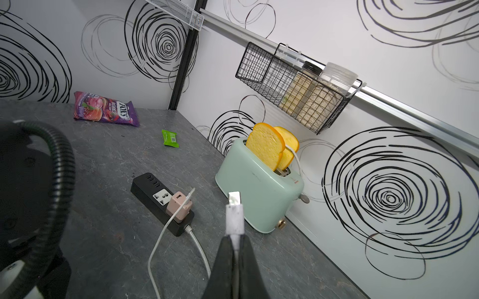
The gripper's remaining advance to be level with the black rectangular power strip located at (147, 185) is 24.7 cm.
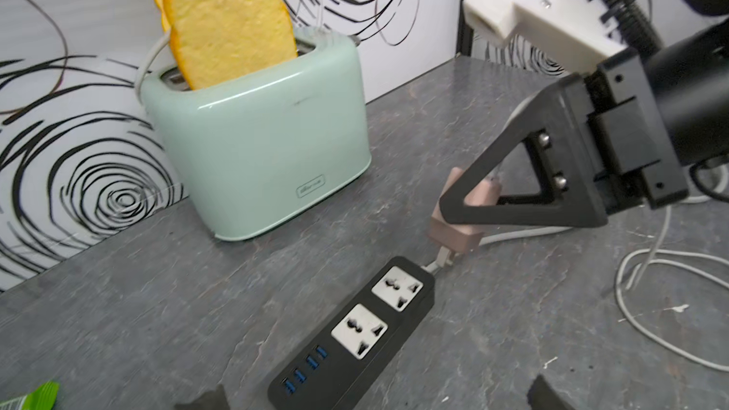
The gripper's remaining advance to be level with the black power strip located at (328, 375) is 10.1 cm.
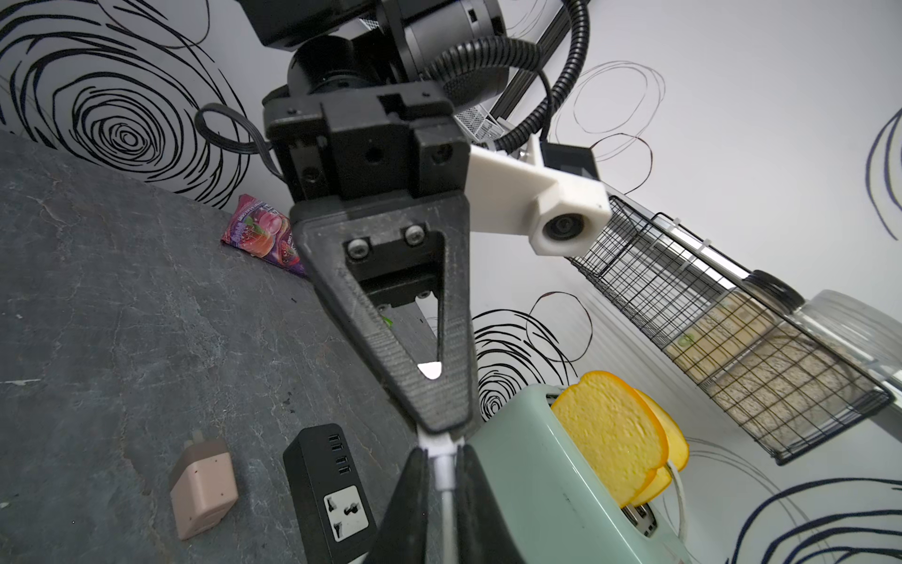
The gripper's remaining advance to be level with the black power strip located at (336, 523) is 8.7 cm.
